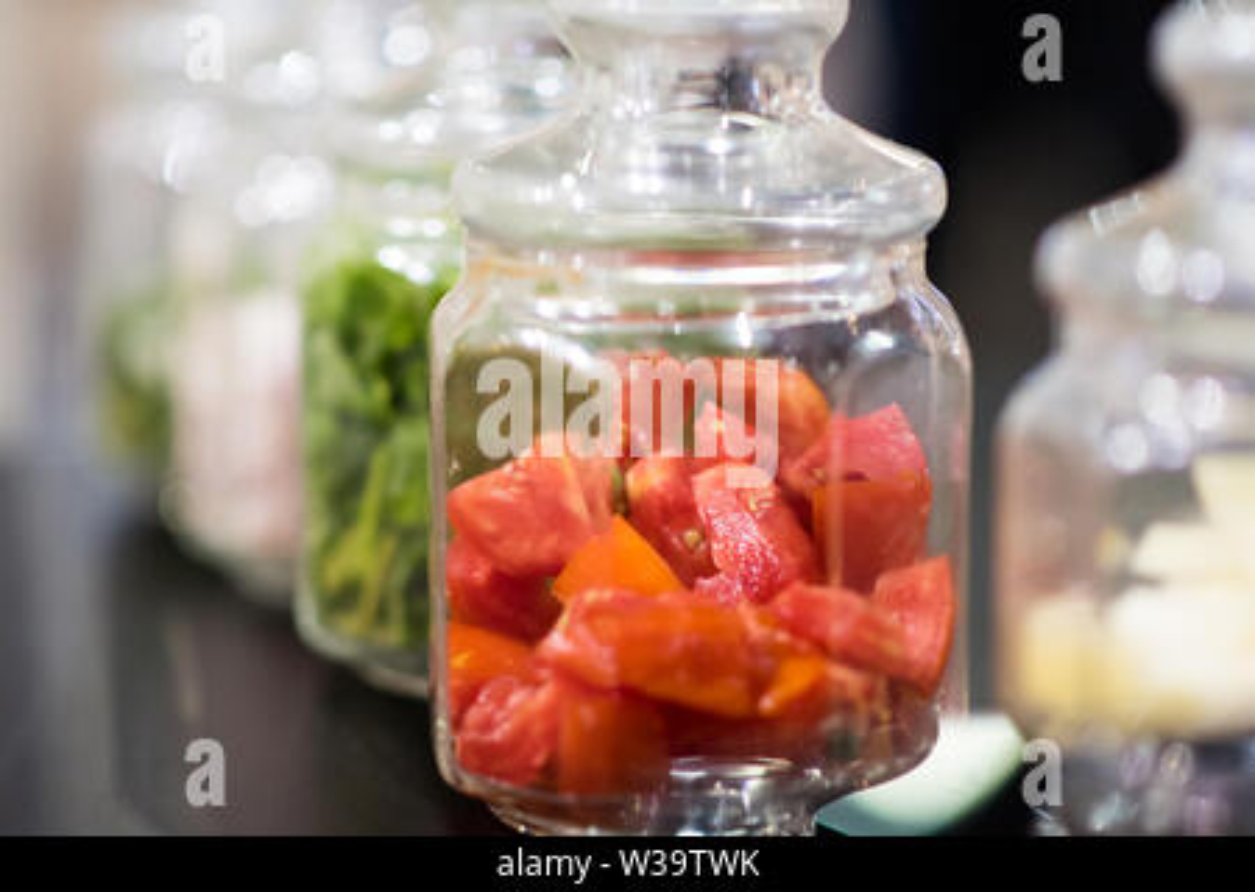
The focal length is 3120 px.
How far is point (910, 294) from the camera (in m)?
0.622
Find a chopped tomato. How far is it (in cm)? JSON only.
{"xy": [656, 650], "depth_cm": 57.8}
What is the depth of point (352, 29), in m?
0.771
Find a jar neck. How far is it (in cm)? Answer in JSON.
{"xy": [701, 277], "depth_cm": 60.1}
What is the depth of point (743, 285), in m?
0.601
